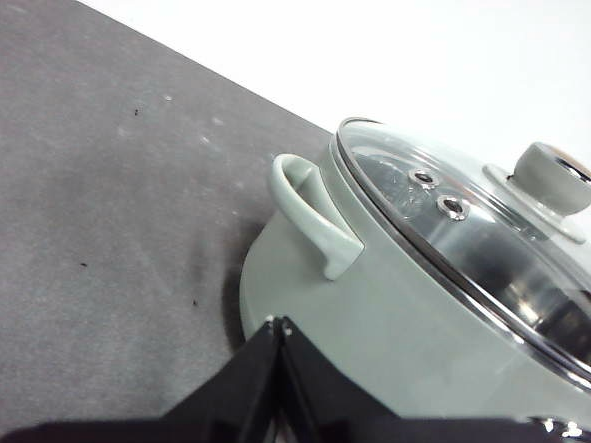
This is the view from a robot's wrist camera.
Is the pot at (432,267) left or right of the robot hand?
Right
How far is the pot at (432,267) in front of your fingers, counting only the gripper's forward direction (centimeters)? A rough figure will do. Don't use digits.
Six centimetres
